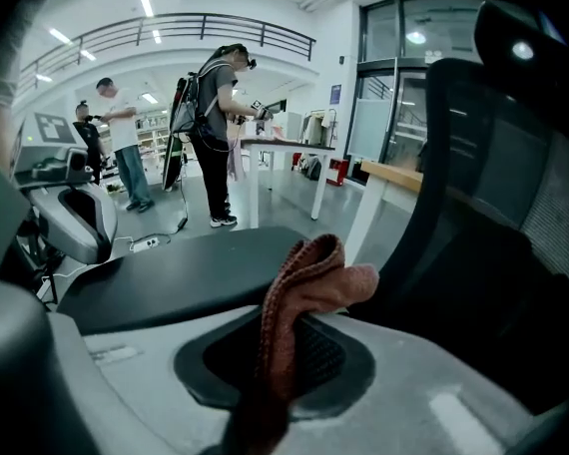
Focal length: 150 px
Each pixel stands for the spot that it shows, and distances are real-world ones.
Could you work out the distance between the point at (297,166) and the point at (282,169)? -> 44.5 cm.
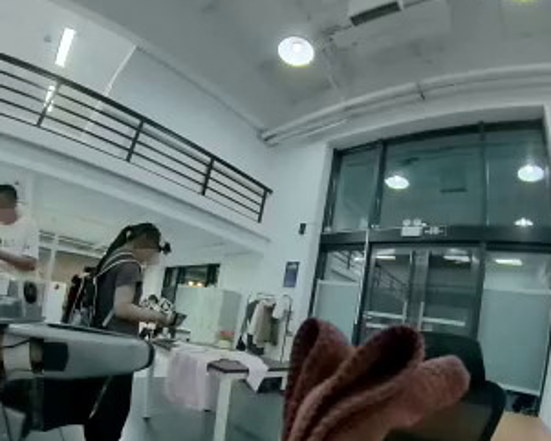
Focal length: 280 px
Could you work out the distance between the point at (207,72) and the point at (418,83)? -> 324.6 cm.
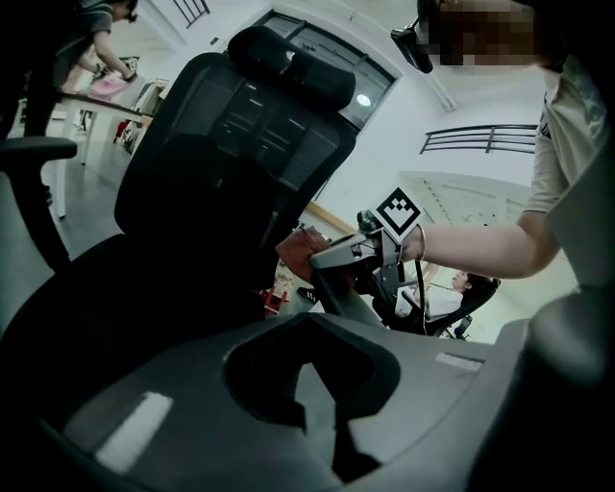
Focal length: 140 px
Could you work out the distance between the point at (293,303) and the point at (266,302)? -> 34.7 cm.
